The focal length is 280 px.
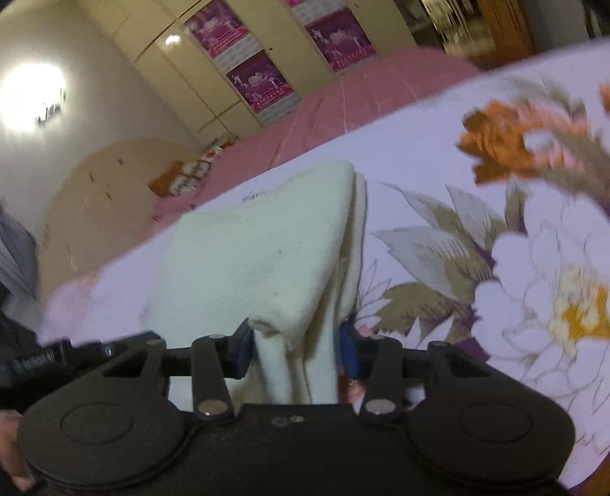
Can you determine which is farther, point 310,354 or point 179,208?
point 179,208

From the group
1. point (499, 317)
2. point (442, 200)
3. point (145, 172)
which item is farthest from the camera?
point (145, 172)

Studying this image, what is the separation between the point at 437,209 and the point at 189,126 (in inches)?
101.57

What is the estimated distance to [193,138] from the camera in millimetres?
2226

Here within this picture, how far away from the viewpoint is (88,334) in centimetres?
39.7

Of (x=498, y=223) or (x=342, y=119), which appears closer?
(x=498, y=223)

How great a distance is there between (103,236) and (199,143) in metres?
1.38

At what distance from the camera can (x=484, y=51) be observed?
1.93 m

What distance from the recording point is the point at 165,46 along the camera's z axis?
1626mm

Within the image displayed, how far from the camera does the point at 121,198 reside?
1.42m

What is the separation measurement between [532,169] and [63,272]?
1.55 meters

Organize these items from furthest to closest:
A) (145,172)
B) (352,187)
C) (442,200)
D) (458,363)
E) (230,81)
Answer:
(230,81), (145,172), (352,187), (442,200), (458,363)

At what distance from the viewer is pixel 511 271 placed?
0.366ft

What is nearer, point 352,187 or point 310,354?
point 310,354

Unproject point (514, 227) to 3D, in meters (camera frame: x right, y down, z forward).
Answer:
(0.117, -0.019, 0.122)

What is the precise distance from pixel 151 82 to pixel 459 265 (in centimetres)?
268.9

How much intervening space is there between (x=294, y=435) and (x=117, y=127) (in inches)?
85.70

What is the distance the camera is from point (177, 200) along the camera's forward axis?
5.192 ft

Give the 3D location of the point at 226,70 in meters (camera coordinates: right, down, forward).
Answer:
(-0.586, -1.528, 1.842)

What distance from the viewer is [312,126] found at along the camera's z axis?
1130 mm

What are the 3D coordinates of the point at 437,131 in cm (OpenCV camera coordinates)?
(11.9, -11.3, 20.7)

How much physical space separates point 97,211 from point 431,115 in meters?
1.62

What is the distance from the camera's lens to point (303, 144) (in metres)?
1.04
